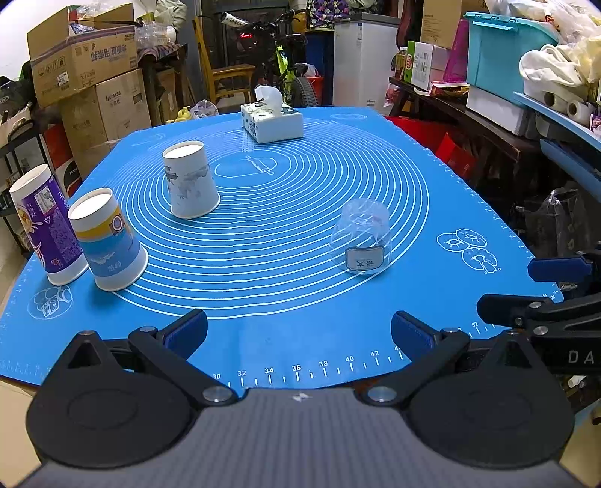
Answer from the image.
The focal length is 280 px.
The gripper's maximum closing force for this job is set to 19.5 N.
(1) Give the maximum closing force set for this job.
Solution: 19.5 N
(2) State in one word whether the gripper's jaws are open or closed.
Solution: Open
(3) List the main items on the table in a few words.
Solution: Three paper cups, a clear plastic cup, a tissue box, a blue mat
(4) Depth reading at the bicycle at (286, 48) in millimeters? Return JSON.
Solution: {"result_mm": 1012}
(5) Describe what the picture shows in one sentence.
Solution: A black gripper with blue-tipped jaws faces a table covered by a blue mat with white circles, holding upside-down cups and a tissue box, in a cluttered room.
